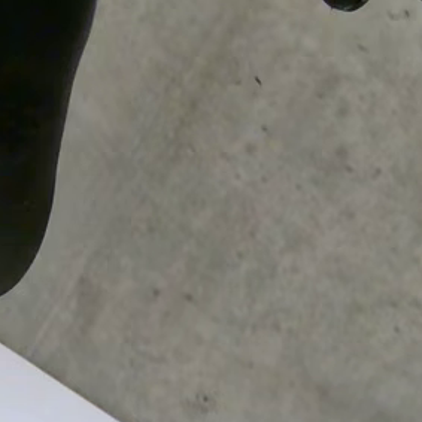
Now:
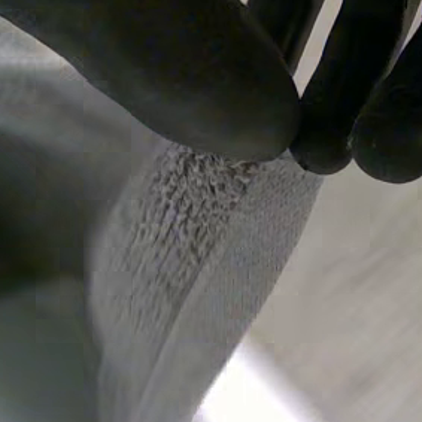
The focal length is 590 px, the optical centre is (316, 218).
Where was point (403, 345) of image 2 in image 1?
[230, 366]
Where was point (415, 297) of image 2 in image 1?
[232, 319]
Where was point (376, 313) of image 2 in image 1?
[199, 343]
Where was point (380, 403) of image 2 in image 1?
out of view
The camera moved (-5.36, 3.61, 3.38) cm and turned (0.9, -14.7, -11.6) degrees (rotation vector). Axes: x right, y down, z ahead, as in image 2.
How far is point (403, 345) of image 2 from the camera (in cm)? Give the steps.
In image 1: (230, 366)
Lens distortion: small
Without the rotation = (230, 366) rotated by (-0.9, 14.7, 11.6) degrees = (352, 369)
Shift in x = 352 − 403 = -51 px
Pixels from centre = 352 − 316 = 36 px
Depth = (focal length × move right − pixels from centre × move ahead) ÷ shift = (590 × (-5.36) − 36 × 3.38) ÷ (-51) = (-3162.4 − 121.68) ÷ (-51) = -3284.08 ÷ (-51) = 64.4 cm
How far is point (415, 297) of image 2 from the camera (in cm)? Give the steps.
In image 1: (232, 319)
Lens distortion: small
Without the rotation = (232, 319) rotated by (-0.9, 14.7, 11.6) degrees = (364, 324)
Shift in x = 364 − 415 = -51 px
Pixels from centre = 364 − 316 = 48 px
Depth = (focal length × move right − pixels from centre × move ahead) ÷ shift = (590 × (-5.36) − 48 × 3.38) ÷ (-51) = (-3162.4 − 162.24) ÷ (-51) = -3324.64 ÷ (-51) = 65.2 cm
